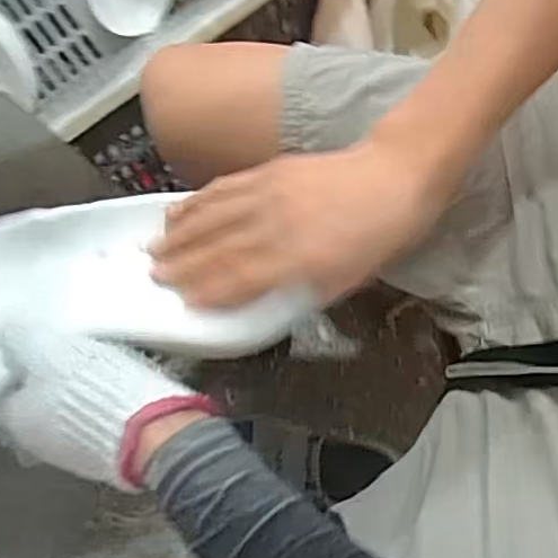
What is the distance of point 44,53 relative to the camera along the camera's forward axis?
956 mm

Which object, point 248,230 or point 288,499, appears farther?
point 248,230

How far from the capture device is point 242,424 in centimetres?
97.2

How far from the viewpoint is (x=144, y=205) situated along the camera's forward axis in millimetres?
439

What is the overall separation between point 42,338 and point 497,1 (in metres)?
0.322

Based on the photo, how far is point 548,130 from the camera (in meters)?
0.486

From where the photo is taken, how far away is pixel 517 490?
1.377 ft

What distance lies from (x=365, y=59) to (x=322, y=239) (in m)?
0.202

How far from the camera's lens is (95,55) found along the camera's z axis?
0.984 m

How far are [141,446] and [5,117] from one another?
295 mm

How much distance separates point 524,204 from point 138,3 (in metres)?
0.702

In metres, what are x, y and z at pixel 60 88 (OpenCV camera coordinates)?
(-0.308, -0.272, 0.948)

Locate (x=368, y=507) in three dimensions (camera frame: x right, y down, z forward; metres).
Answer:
(0.060, 0.150, 0.467)

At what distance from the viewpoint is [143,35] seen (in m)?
0.937

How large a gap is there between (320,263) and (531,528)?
198mm

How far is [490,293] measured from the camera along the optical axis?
50.1 centimetres

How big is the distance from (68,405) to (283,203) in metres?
0.156

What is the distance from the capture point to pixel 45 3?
0.952 metres

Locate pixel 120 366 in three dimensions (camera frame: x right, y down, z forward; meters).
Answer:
(-0.084, 0.045, 0.369)
